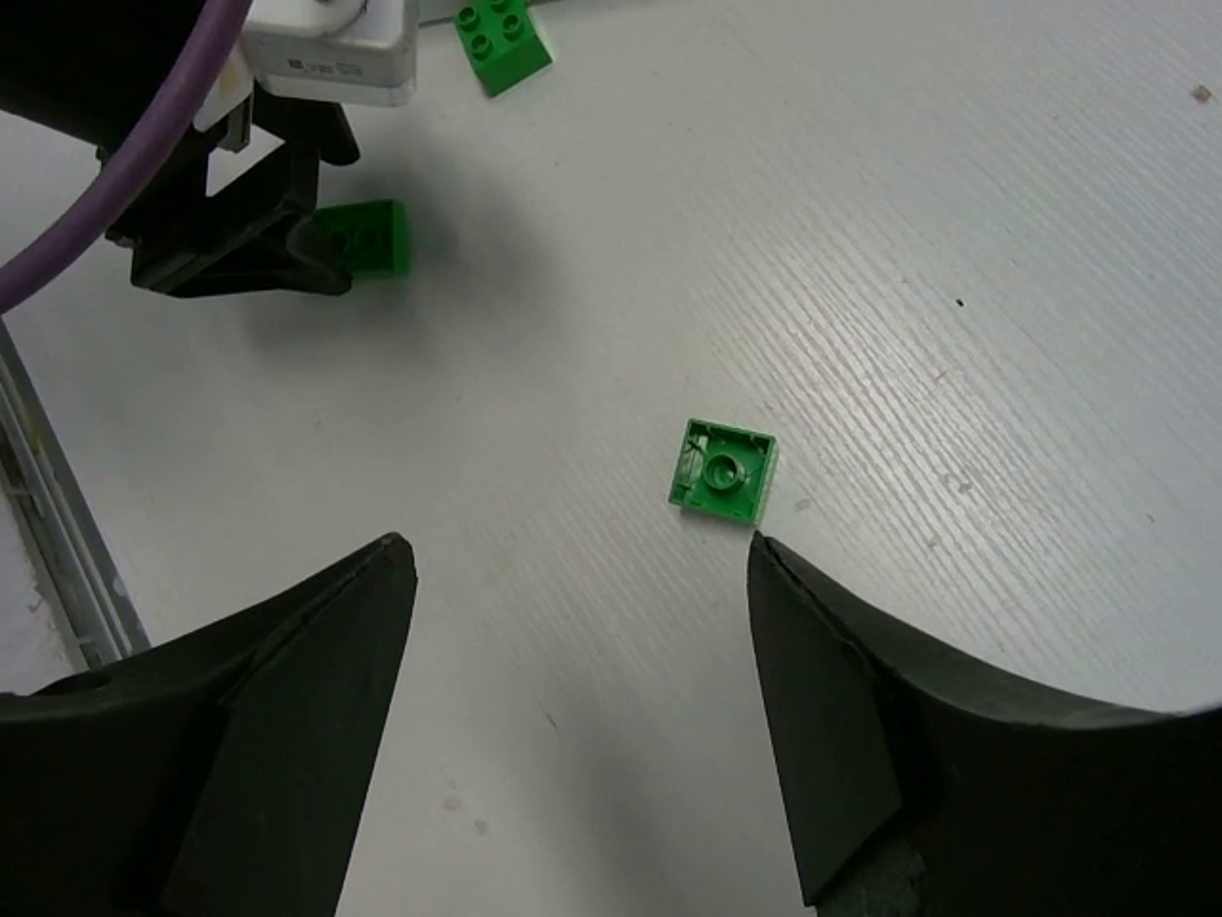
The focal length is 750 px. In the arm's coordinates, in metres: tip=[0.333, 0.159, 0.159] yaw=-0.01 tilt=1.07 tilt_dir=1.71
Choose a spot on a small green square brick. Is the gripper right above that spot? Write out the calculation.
Small green square brick: at (724, 472)
Spot straight below the gripper: (696, 573)
Offset right in the picture ≈ 0.014 m
Offset up in the picture ≈ 0.036 m
Picture right, in the arm's axes = (cos(yaw), sin(yaw)) = (cos(-0.01), sin(-0.01)) = (1.000, -0.010)
Picture up, in the arm's axes = (-sin(yaw), cos(yaw)) = (0.010, 1.000)
Move = offset right · picture right + offset up · picture up = 0.014 · (1.000, -0.010) + 0.036 · (0.010, 1.000) = (0.014, 0.036) m
New position = tip + move = (0.333, 0.159) + (0.014, 0.036) = (0.347, 0.195) m
Length of the move = √(0.014² + 0.036²) = 0.039 m
Lined up (within 0.02 m)? 0.039 ≥ 0.02, so no
